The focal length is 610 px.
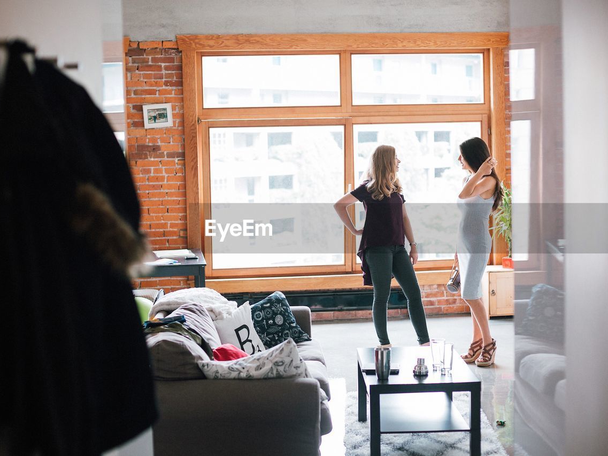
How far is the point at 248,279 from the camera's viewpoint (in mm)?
5783

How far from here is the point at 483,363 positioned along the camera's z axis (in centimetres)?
433

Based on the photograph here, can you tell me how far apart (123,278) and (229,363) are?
1467 mm

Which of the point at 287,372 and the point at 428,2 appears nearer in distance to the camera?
the point at 287,372

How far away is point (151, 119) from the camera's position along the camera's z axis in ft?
18.4

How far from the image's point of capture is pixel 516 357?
7.66ft

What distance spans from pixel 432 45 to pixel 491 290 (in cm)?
240

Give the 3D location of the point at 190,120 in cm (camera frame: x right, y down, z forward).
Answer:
(-106, -101, 564)

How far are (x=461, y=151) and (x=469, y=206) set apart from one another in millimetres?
411

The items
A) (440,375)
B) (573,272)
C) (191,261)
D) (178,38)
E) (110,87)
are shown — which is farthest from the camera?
(178,38)

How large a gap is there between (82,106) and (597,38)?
1.66 meters

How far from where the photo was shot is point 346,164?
5.90 meters

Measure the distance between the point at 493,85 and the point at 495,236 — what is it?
1472 millimetres

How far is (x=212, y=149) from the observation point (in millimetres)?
5799

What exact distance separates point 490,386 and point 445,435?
0.87m

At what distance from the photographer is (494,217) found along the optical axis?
593 cm

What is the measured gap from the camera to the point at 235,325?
3393 millimetres

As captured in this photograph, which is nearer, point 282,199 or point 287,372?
point 287,372

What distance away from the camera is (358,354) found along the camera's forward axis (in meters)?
3.38

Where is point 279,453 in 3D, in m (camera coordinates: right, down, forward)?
(-0.09, 0.83, 2.23)

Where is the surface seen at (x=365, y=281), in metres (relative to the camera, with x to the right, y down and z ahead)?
(0.44, 0.38, 4.32)

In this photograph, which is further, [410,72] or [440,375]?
[410,72]

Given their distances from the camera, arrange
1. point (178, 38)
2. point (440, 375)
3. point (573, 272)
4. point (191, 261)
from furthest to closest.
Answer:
1. point (178, 38)
2. point (191, 261)
3. point (440, 375)
4. point (573, 272)
